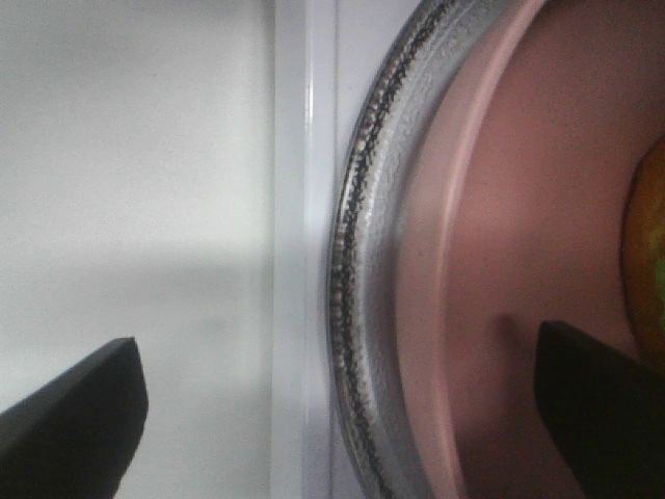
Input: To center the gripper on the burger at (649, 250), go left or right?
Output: right
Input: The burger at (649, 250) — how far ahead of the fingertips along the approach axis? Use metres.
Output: roughly 0.030 m
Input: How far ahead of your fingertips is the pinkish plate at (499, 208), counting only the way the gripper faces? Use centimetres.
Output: roughly 3.4 cm
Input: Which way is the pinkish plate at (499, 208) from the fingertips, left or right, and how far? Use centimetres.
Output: right 4.6 cm
